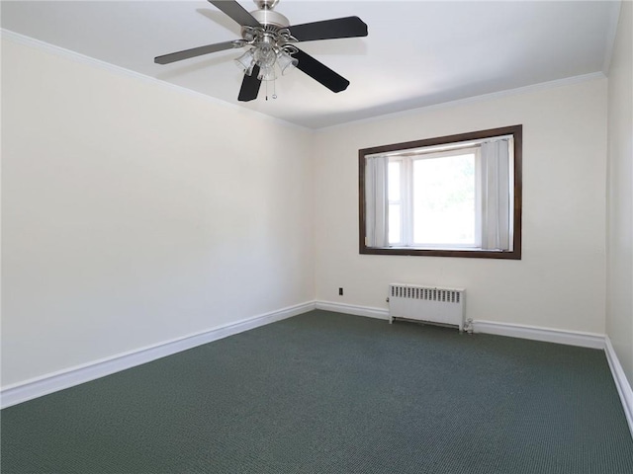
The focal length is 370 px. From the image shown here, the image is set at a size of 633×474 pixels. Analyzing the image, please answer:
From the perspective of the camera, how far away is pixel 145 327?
3.32 metres

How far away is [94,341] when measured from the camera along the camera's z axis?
2.98m

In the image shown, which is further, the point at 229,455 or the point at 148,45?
the point at 148,45

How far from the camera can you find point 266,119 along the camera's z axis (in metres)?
4.54

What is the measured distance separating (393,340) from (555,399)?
1581 millimetres

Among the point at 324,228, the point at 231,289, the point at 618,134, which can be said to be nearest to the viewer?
the point at 618,134

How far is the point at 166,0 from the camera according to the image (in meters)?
2.25

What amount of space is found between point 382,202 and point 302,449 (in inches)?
129

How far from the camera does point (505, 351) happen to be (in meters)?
3.46

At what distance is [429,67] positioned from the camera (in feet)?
10.6

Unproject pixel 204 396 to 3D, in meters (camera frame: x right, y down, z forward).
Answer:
(-0.78, 1.11, 2.60)

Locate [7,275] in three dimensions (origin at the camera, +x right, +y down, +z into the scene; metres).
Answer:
(-2.10, 0.26, 2.54)

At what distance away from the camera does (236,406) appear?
245 centimetres

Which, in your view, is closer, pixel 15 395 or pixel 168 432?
pixel 168 432

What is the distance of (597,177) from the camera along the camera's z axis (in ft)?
11.2

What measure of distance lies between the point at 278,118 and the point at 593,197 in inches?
136

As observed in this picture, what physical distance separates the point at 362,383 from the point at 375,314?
2046mm

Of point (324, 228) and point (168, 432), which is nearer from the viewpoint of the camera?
point (168, 432)

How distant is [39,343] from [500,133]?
4.49 meters

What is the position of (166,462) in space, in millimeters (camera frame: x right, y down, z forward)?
(-750, 1131, 1869)

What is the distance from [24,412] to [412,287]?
11.9 ft

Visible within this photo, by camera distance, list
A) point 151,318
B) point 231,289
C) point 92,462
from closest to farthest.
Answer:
point 92,462
point 151,318
point 231,289

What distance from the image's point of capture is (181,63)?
10.1 ft
